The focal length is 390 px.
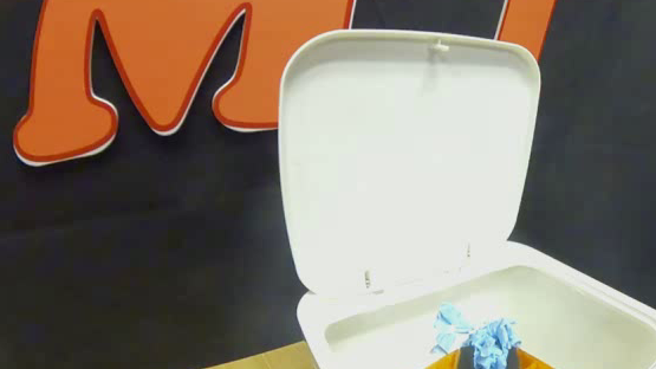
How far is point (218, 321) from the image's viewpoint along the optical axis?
0.449m

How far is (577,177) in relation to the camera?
627 millimetres

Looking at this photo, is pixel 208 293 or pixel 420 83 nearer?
pixel 420 83

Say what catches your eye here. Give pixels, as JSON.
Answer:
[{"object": "crumpled paper", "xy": [478, 338]}]

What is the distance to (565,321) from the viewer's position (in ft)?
0.788

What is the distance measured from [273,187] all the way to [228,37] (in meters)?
0.182

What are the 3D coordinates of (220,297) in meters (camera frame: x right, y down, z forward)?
(-0.143, 0.148, 0.438)

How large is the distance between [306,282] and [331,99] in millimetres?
142

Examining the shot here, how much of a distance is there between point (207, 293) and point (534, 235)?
0.653 meters

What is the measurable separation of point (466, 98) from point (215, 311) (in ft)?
1.299

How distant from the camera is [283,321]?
0.503m

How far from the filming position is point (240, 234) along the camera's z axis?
42.0 cm

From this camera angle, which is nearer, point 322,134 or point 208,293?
point 322,134

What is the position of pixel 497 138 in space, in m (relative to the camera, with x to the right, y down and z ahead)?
(0.136, -0.044, 0.285)

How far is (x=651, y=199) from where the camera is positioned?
54.1cm

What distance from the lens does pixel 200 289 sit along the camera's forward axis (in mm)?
419

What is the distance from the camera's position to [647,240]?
548mm

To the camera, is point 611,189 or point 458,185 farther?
point 611,189
